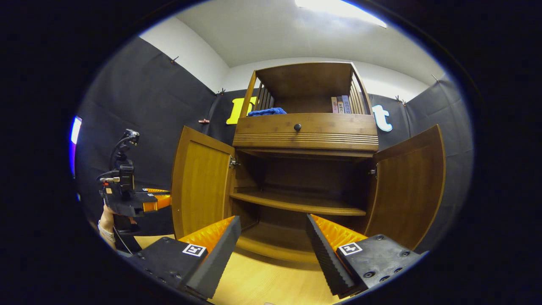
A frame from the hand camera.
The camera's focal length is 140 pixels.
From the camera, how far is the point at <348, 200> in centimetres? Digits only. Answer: 59.1
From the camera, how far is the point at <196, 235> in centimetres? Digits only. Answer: 8.6
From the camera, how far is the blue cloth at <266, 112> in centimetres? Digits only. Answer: 59.5
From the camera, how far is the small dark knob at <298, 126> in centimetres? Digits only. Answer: 45.8
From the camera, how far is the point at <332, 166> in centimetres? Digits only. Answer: 75.4
